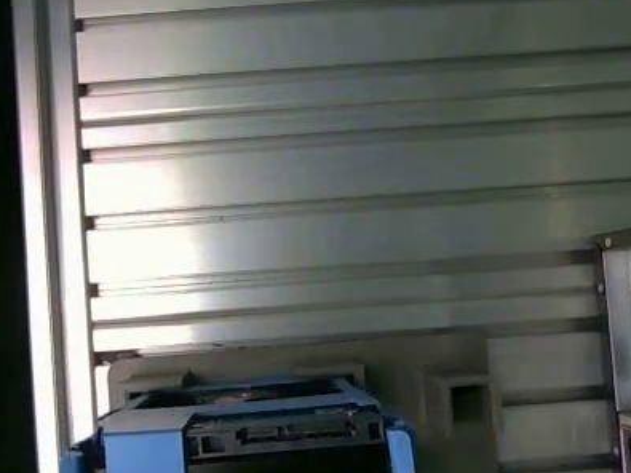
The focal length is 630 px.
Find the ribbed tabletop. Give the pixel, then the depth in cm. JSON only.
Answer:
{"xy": [379, 119], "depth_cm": 38.3}

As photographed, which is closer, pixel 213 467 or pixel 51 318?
pixel 213 467

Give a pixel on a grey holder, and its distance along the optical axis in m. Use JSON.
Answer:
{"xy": [459, 408], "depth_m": 0.347}

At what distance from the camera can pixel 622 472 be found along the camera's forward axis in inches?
14.39

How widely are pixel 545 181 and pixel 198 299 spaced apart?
0.706 ft

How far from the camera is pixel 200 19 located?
378 millimetres

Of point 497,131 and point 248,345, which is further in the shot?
point 497,131

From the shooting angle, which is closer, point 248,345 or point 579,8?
point 248,345

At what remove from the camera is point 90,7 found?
14.64 inches

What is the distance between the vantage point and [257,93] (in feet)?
1.237

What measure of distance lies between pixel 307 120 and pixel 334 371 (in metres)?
0.147

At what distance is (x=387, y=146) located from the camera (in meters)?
0.381

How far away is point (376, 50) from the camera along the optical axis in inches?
15.22

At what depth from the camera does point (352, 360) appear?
361 millimetres

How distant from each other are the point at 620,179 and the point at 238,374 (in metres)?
0.252

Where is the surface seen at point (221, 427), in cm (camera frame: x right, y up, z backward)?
(-3.2, -6.6, -21.3)

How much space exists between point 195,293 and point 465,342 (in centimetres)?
15.8

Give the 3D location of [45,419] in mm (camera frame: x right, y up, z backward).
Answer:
(-156, -105, -345)

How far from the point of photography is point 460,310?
37.6cm
